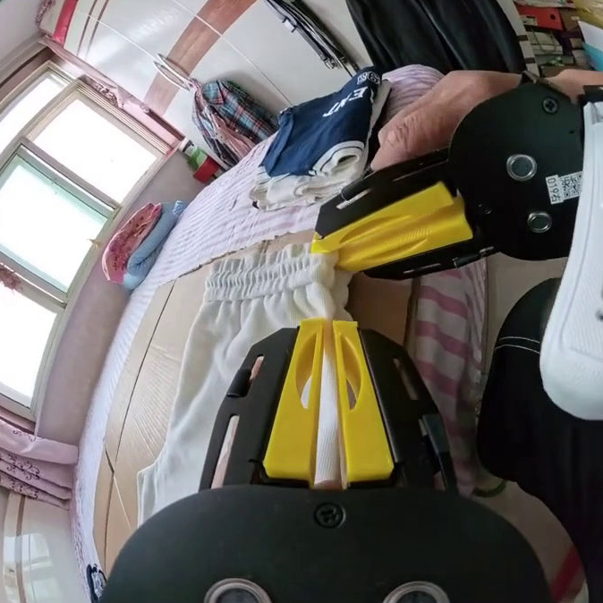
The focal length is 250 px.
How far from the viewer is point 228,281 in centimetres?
43.1

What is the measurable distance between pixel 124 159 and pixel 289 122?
3.41 meters

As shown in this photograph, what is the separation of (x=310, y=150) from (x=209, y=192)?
1.39 m

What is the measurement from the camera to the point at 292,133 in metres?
0.71

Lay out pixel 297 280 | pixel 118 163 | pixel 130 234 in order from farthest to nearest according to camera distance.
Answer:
pixel 118 163, pixel 130 234, pixel 297 280

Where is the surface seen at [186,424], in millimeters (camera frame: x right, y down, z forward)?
(-219, 224, 412)

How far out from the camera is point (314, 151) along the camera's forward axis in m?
0.57

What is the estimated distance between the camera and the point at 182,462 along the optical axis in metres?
0.39

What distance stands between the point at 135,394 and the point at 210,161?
115.94 inches

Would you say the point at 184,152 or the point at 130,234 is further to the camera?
the point at 184,152

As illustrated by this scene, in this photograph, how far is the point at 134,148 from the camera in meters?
2.82

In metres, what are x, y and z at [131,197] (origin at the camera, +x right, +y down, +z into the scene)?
(-2.139, -1.325, 2.641)

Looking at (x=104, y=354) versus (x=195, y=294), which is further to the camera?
(x=104, y=354)

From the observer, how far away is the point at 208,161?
2.83 meters

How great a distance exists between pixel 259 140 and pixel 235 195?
138.4 centimetres

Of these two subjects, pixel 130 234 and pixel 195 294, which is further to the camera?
pixel 130 234

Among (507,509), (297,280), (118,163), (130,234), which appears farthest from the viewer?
(118,163)

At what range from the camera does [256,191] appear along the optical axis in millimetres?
772

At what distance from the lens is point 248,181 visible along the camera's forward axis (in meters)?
1.17

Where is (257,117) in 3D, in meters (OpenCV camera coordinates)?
(-0.424, -1.657, 1.944)

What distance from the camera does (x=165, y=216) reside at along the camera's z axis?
2.19 metres

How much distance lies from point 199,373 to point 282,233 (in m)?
0.40

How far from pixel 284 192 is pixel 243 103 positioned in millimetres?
1961
